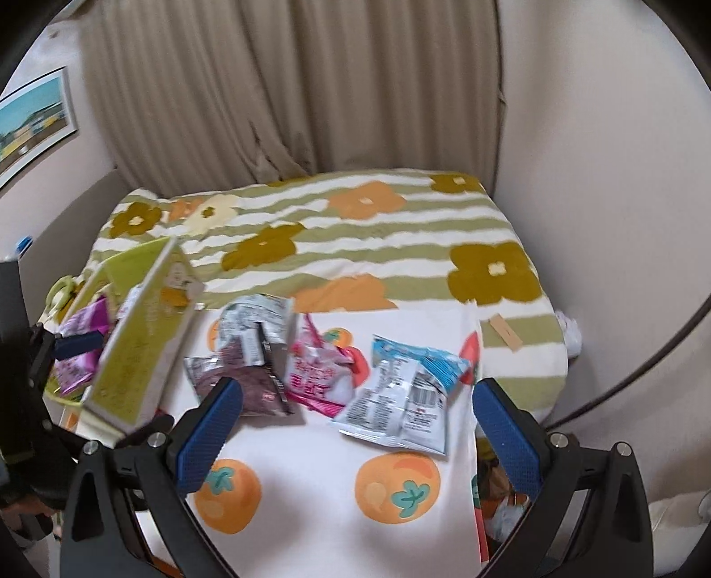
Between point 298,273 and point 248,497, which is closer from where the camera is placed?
point 248,497

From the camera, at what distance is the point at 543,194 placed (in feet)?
2.47

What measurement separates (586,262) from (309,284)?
29.83 inches

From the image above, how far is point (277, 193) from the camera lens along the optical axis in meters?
1.06

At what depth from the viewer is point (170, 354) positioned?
327 millimetres

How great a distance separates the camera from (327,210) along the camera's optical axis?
3.018 ft

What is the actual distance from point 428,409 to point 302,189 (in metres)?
1.02

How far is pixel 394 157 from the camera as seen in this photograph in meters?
1.21

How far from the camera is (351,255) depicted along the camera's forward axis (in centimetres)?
74.2

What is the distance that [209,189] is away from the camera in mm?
1312

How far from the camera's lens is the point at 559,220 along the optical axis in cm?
67.4

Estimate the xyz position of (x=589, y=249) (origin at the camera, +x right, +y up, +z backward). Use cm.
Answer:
(63.3, 11.7, -53.9)

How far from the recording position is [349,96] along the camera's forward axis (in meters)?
0.99

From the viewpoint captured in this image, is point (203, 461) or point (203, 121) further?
point (203, 121)

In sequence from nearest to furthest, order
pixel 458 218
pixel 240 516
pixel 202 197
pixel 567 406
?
pixel 240 516, pixel 567 406, pixel 458 218, pixel 202 197

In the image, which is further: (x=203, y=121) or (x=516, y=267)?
(x=203, y=121)

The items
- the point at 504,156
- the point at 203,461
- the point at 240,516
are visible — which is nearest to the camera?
the point at 203,461

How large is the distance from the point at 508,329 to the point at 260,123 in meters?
1.24

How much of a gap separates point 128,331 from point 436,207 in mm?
889

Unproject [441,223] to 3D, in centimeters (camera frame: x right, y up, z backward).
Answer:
(26.4, 20.5, -80.3)

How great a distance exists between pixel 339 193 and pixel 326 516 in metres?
0.98

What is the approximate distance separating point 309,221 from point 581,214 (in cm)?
85.3

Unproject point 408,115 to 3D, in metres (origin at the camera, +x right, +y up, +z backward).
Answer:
(0.233, 0.780, -1.040)
